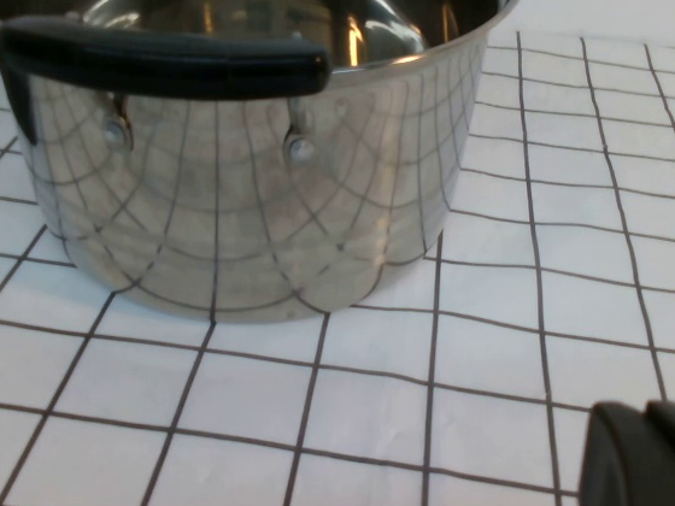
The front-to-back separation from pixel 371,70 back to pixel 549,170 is 0.18 metres.
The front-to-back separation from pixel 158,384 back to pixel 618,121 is 0.16 metres.
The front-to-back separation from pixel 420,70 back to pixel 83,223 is 0.05 metres.
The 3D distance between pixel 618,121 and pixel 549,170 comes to 0.08 metres.
